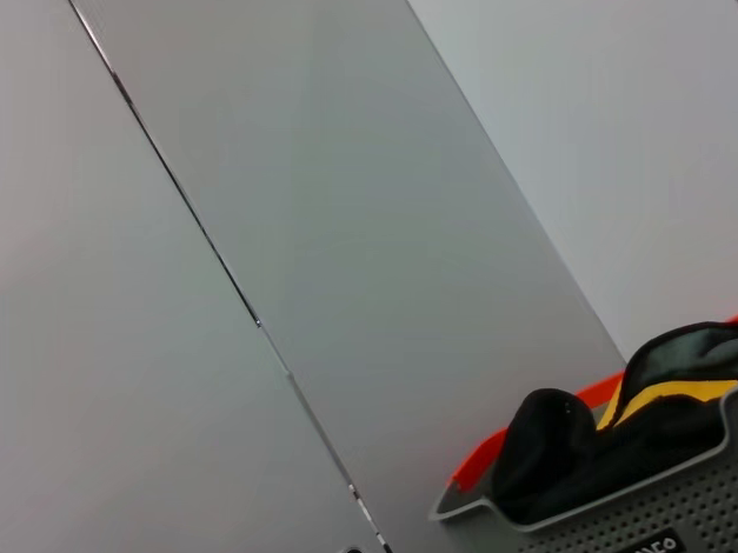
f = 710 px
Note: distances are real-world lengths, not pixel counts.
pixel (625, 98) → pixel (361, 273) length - 36 cm.
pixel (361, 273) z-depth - 90 cm.
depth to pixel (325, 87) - 94 cm.
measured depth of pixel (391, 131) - 94 cm.
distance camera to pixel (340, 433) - 86 cm.
